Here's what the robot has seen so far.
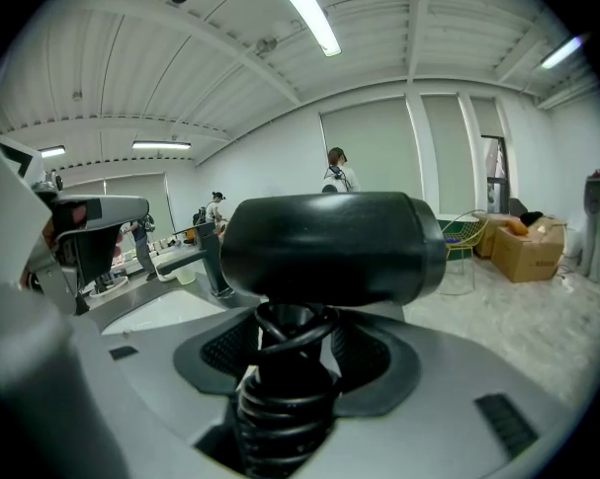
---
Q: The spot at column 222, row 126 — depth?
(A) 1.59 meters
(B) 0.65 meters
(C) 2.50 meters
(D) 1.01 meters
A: C
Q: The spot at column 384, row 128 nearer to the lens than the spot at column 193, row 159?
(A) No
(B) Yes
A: B
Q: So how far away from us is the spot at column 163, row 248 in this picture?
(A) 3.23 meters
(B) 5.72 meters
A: A
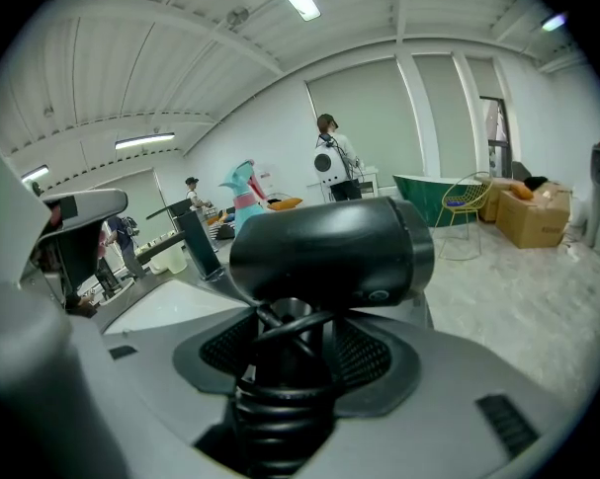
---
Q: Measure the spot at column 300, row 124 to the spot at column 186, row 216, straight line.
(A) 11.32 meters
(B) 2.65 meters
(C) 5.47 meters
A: B
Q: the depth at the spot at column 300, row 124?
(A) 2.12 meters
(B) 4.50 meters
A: A
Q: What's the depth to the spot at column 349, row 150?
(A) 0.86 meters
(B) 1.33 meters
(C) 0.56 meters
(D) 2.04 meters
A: B
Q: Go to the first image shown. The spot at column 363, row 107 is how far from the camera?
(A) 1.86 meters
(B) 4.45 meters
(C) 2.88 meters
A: A
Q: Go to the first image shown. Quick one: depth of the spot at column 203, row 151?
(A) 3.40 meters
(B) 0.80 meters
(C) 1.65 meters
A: A
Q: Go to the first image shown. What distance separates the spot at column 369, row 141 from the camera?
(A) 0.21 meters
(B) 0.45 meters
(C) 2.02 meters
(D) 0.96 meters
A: C
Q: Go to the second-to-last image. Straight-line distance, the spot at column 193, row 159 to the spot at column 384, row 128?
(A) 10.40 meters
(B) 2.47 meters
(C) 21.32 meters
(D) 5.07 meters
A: D
